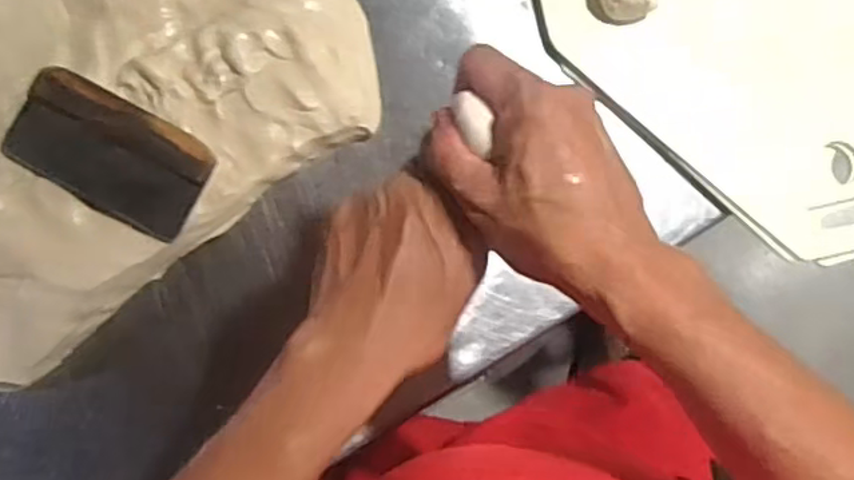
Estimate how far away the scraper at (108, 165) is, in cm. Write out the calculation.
Edge pixels: (20, 107), (197, 203)
Physical size ≈ 15.1 cm
Size in the image = √((197 − 20)² + (203 − 107)²) = 201 px
Focal length ≈ 770 px
Depth = focal length × physical size / size in the image = 770 × 15.1 / 201 = 57.8 cm
